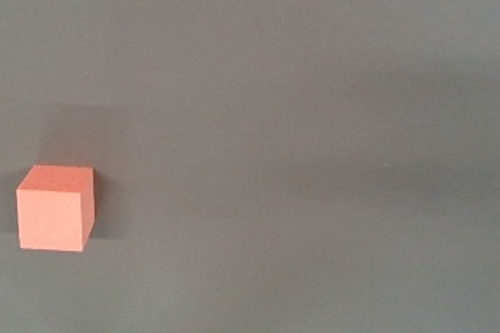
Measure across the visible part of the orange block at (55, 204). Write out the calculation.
Actual span ≈ 8.3 cm
Opposite edges: (55, 166), (55, 251)
Span in the image = 251 - 166 = 85 px
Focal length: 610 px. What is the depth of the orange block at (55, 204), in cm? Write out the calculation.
Distance = focal length * actual span / span in the image = 610 * 8.3 / 85 = 59.6 cm
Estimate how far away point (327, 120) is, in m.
0.596
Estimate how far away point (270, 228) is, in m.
0.638
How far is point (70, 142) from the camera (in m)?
0.607
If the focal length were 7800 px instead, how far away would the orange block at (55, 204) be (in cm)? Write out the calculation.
Distance = focal length * actual span / span in the image = 7800 * 8.3 / 85 = 761.6 cm
